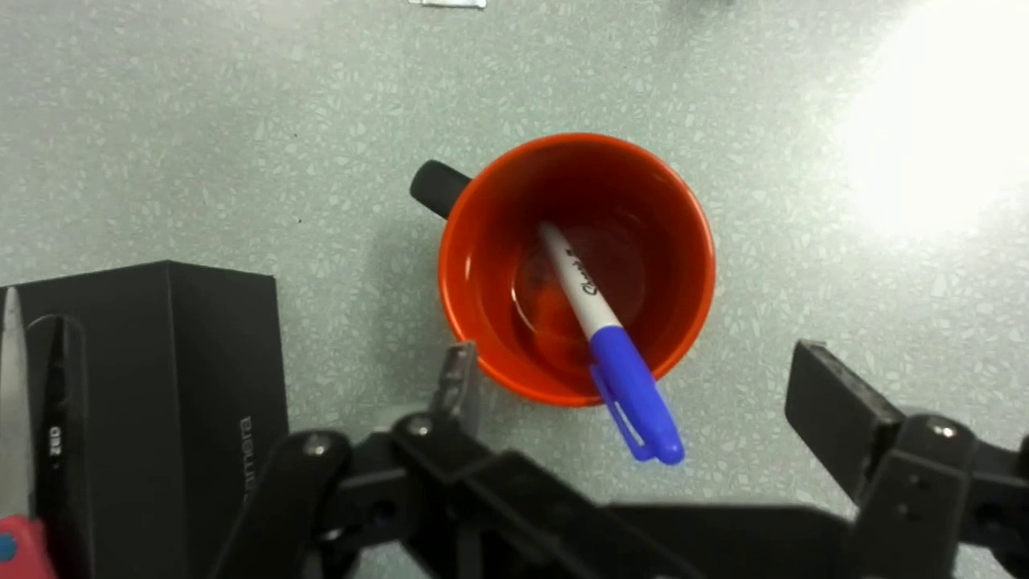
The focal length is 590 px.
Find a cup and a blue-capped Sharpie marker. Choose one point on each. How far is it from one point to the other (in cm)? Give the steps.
Cup: at (576, 179), depth ≈ 22.2 cm
Blue-capped Sharpie marker: at (623, 379), depth ≈ 16.8 cm
Offset in the image plane ≈ 6.8 cm
Depth offset = 22.2 − 16.8 = 5.4 cm
Total distance = √(offset in the image plane² + depth offset²) = √(6.8² + 5.4²) = 8.7 cm
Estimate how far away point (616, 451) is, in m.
0.27
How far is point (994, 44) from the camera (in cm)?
25.4
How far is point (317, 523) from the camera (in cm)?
9.0
